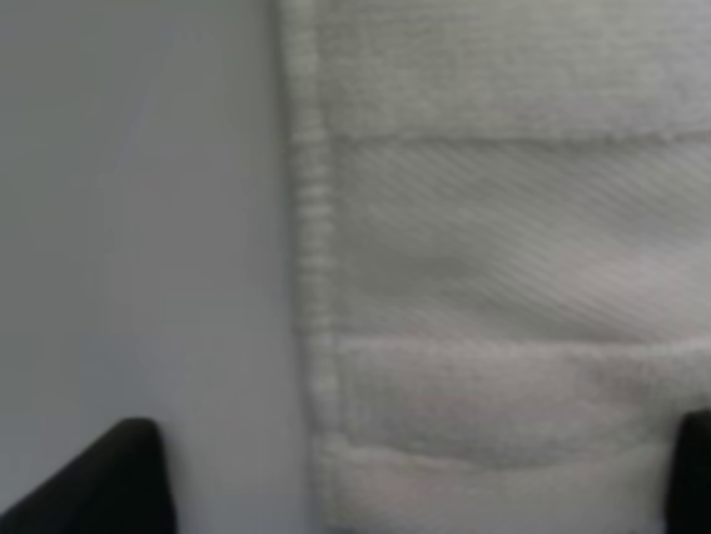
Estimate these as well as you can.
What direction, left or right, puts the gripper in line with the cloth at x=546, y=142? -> Right.
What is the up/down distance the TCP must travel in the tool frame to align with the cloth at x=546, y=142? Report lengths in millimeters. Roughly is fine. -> 48 mm up.
